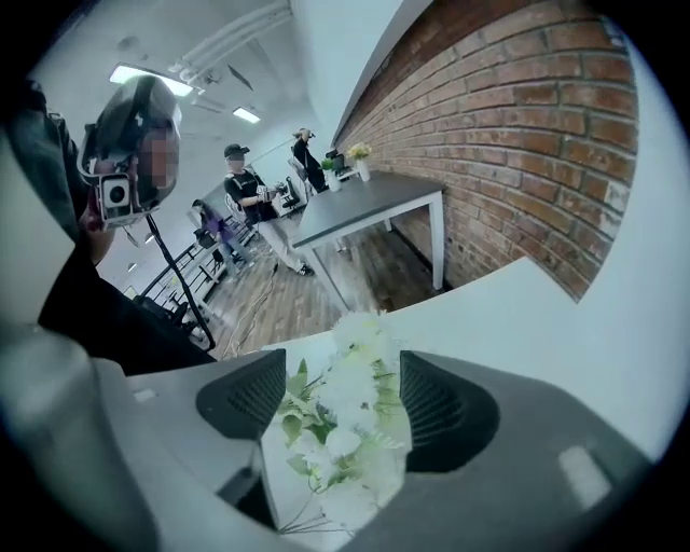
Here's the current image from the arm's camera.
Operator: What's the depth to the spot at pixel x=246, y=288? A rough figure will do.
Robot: 2.5 m
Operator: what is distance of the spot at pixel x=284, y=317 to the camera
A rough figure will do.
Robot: 1.6 m
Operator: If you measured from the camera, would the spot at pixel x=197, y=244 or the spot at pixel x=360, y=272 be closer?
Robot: the spot at pixel x=360, y=272
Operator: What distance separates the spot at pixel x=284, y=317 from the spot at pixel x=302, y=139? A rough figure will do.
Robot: 2.5 m
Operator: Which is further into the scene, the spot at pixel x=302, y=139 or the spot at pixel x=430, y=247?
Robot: the spot at pixel x=302, y=139
